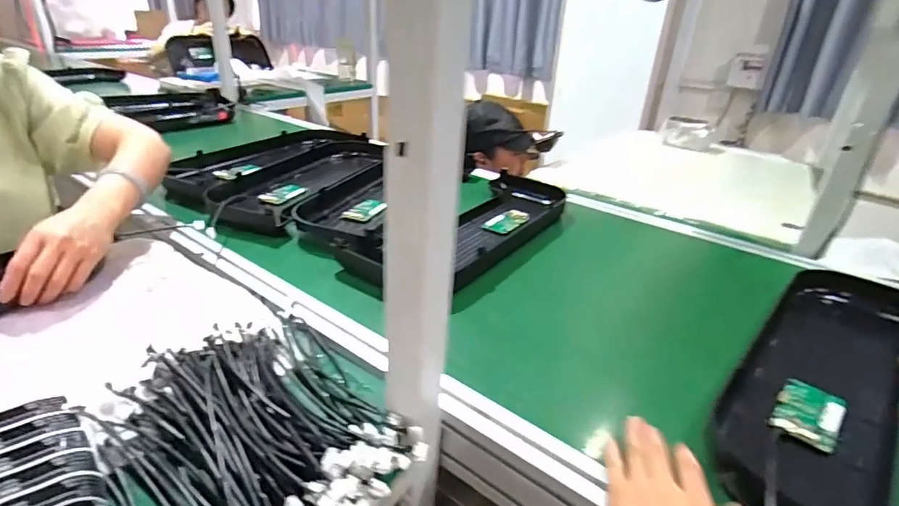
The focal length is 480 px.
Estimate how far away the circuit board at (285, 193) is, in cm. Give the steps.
Opposite edges: (262, 202), (303, 187)
True size ≈ 8.8 cm
Apparent size = √((303 - 262)² + (202 - 187)²) = 44 px
Depth = focal length · true size / apparent size = 480 · 8.8 / 44 = 96.0 cm
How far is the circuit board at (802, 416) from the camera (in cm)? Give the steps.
Opposite edges: (775, 399), (841, 428)
True size ≈ 7.3 cm
Apparent size = √((841 - 775)² + (428 - 399)²) = 72 px
Depth = focal length · true size / apparent size = 480 · 7.3 / 72 = 48.7 cm
